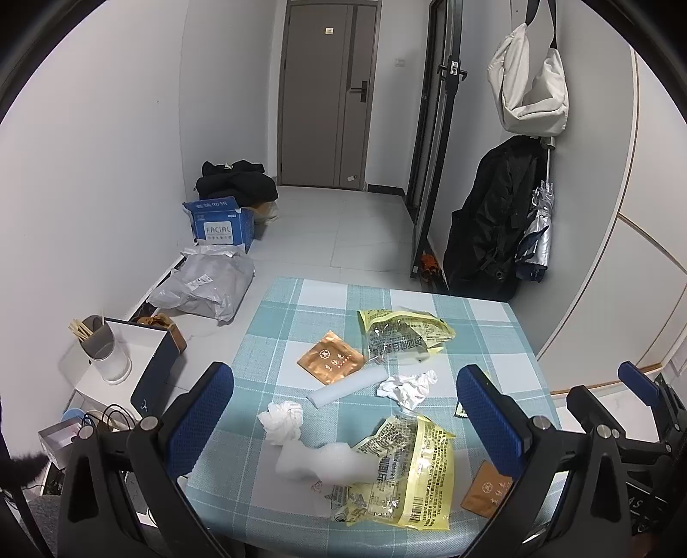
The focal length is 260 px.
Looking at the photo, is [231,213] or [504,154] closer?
[504,154]

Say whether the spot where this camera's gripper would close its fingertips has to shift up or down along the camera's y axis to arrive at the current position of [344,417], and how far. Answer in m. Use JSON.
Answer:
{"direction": "down", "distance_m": 0.099}

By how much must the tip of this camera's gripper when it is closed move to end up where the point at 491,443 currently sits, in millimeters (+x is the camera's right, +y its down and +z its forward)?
(49, 15, -63)

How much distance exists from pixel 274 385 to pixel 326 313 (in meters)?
0.14

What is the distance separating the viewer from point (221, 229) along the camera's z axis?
3.913 feet

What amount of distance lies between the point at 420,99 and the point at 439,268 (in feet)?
5.41

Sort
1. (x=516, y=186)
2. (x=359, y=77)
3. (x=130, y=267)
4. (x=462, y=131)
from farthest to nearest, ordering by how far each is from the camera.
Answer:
(x=359, y=77), (x=462, y=131), (x=130, y=267), (x=516, y=186)

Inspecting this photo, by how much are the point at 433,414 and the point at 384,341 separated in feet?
0.37

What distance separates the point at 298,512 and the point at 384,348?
8.81 inches

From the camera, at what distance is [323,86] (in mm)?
1786

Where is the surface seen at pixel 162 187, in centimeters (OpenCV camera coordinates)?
(-76.5, -44.4, 86.5)

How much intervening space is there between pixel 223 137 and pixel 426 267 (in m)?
1.38

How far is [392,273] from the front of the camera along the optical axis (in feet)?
4.18

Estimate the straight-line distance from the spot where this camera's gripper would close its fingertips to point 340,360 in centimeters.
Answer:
19.2

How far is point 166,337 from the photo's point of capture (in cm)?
57.3

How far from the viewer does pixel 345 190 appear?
2343mm

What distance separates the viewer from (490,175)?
50.7 centimetres

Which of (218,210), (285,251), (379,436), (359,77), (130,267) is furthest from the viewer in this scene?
(359,77)

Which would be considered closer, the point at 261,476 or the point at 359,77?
the point at 261,476

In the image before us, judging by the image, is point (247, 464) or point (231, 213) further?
point (231, 213)

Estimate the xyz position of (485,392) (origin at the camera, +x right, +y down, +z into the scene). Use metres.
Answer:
(0.050, 0.035, 0.079)

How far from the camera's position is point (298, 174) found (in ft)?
7.62

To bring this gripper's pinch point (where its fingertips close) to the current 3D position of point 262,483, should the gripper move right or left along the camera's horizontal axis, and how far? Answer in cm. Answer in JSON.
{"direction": "left", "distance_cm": 7.5}

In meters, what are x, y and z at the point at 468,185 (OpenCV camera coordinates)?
(0.478, -0.410, 0.874)

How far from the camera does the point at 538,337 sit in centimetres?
48.4

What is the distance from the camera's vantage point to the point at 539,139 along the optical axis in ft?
1.35

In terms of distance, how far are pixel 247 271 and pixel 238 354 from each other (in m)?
0.81
